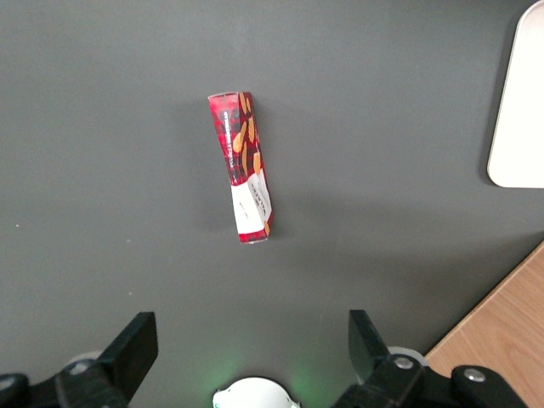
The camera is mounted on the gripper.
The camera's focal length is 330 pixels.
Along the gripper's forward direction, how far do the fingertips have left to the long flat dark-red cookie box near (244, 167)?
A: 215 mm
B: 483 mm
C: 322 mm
C
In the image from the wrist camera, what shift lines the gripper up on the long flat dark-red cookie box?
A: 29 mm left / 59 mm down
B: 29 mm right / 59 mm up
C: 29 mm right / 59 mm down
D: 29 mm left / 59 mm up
D
